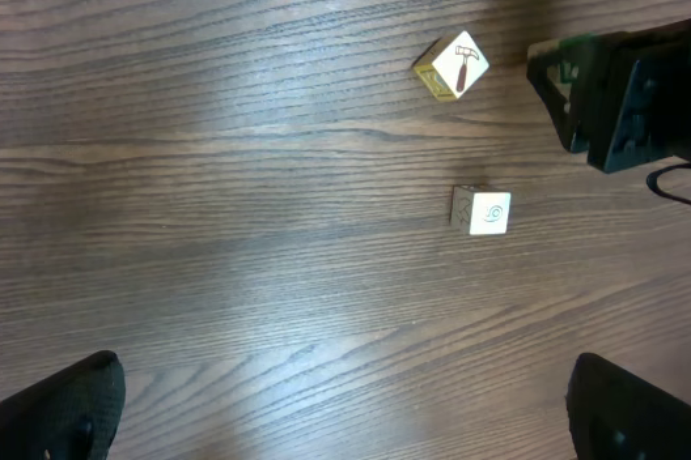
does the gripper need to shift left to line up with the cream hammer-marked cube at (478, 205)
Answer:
no
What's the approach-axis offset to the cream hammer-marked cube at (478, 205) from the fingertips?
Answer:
20.2cm
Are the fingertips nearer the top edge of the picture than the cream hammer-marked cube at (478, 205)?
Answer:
no
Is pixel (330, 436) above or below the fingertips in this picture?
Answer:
below
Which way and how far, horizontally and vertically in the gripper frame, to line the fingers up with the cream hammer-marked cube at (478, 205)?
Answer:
9.7cm to the right and 4.6cm down
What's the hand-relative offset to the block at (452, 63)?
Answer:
7.1cm to the right, 4.7cm up and 21.2cm forward
